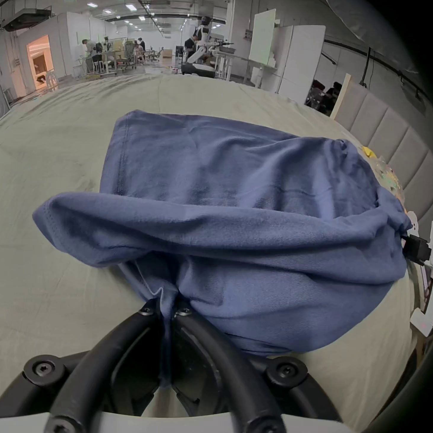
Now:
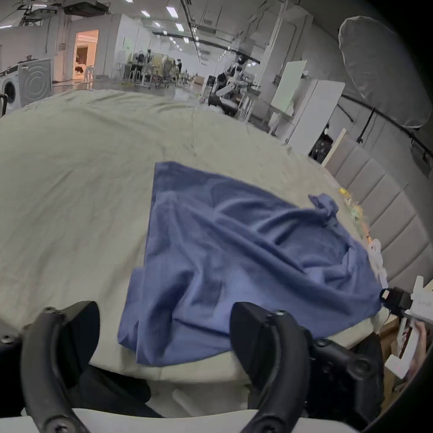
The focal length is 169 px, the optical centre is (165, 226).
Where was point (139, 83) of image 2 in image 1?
[104, 72]
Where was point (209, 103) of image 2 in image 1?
[183, 72]
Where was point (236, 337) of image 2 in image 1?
on the gripper
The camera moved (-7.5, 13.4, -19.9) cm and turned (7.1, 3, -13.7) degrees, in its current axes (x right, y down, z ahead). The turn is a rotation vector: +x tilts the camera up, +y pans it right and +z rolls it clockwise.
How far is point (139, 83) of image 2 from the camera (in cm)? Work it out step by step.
Same point in image 1: (104, 72)
Lens distortion: too large to triangulate
Estimated depth ≈ 399.6 cm
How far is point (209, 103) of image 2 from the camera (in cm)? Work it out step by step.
Same point in image 1: (183, 72)
Lens distortion: too large to triangulate
Estimated depth ≈ 307.8 cm
